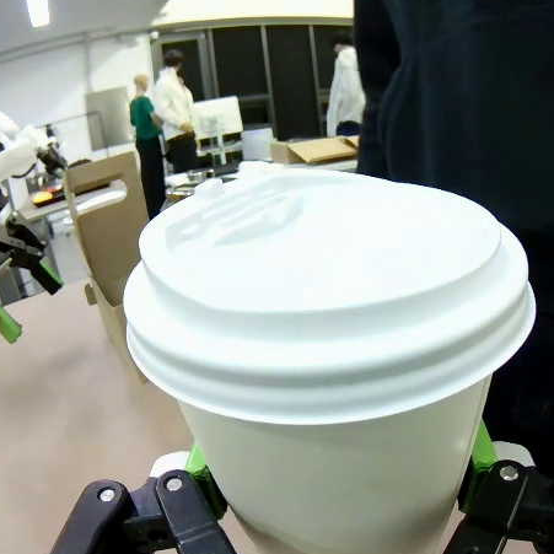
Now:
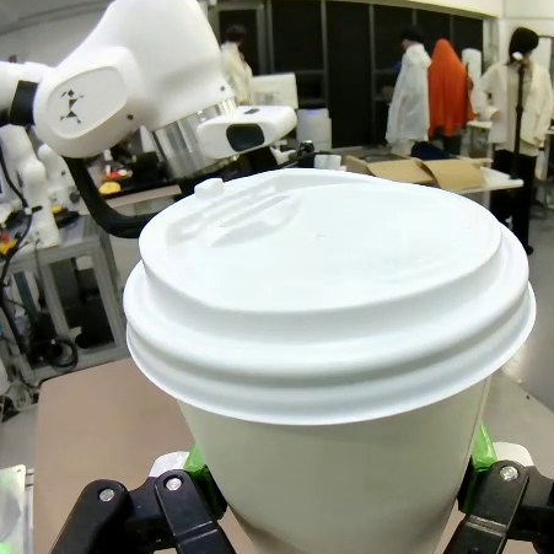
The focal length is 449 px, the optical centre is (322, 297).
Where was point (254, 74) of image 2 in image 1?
[196, 99]
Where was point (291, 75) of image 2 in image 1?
[233, 98]
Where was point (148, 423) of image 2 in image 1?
[8, 347]
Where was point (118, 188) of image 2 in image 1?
[50, 196]
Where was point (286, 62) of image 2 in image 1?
[230, 88]
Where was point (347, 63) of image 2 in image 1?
[291, 85]
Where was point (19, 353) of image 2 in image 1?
out of view
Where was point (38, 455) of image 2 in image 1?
out of view
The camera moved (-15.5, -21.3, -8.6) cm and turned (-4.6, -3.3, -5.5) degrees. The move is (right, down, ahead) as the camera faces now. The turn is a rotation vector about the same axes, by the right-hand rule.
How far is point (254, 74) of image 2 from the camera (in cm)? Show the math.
Match in image 1: (196, 99)
Lens distortion: too large to triangulate
Estimated depth ≈ 575.0 cm
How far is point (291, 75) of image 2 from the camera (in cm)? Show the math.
Match in image 1: (233, 98)
Lens distortion: too large to triangulate
Estimated depth ≈ 475.5 cm
